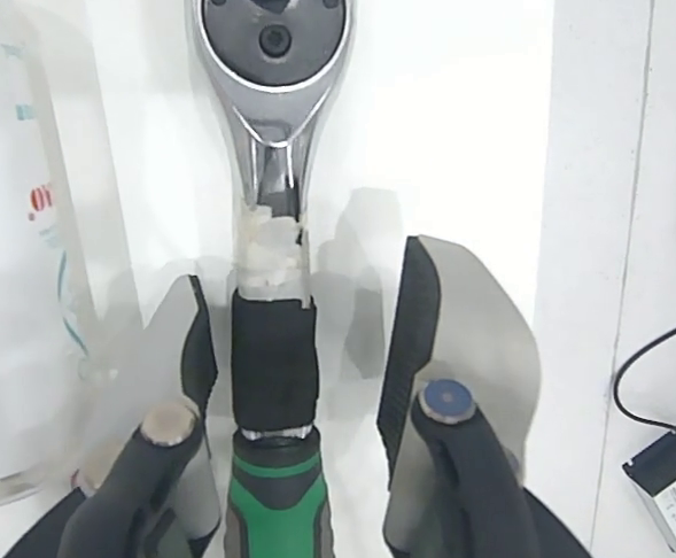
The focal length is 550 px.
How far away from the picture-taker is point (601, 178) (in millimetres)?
764

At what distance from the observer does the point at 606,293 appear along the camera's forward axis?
81.4 centimetres

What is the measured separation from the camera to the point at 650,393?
0.873 metres

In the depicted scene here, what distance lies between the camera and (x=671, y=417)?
2.929 ft

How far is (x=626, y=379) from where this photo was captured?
0.858 m

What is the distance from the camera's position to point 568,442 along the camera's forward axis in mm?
866

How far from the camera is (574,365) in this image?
834 millimetres

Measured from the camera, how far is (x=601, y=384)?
85.2 cm
